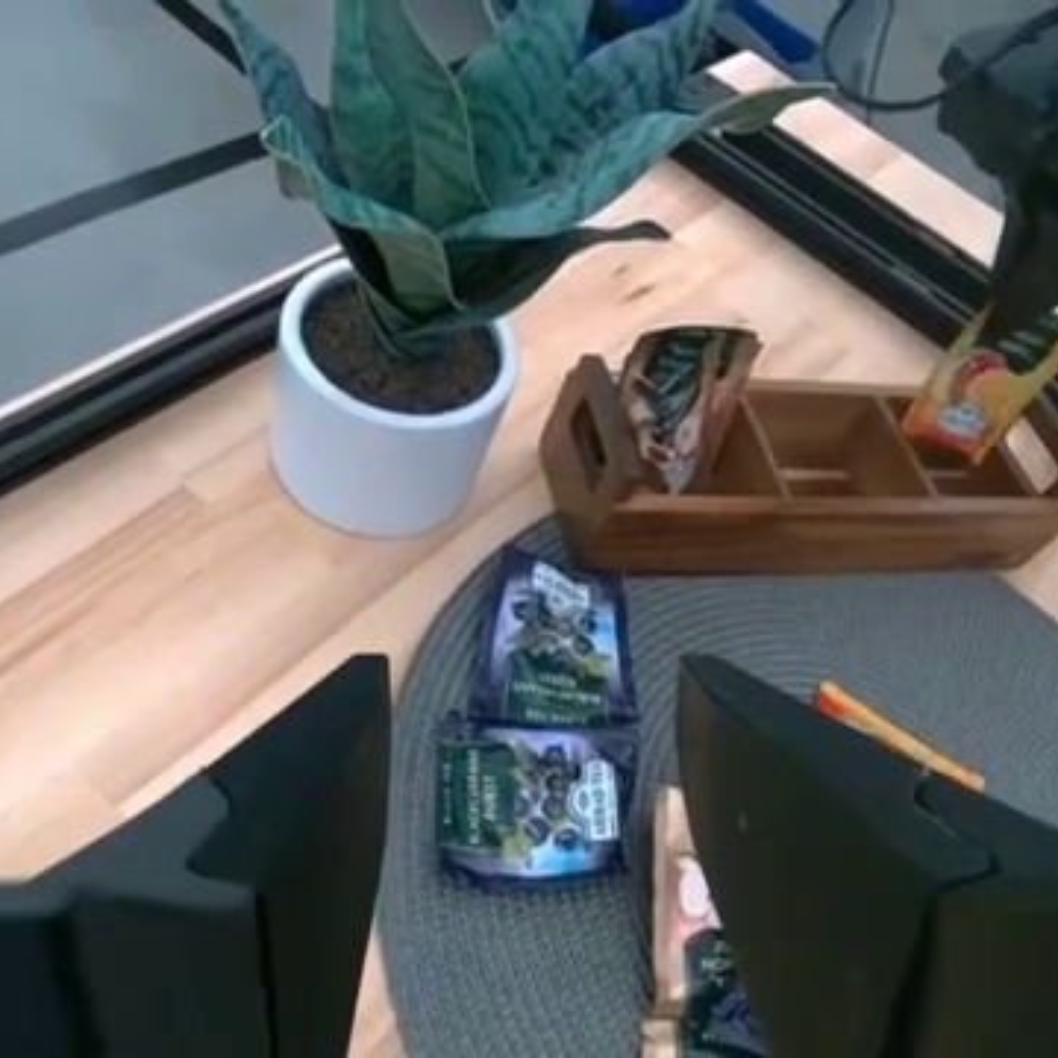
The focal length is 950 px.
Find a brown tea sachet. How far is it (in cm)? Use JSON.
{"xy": [689, 362], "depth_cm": 40.0}
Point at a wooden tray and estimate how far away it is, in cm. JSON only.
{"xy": [897, 495], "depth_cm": 45.0}
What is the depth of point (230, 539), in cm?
39.0
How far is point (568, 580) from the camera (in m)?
0.397
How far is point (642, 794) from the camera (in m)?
0.363
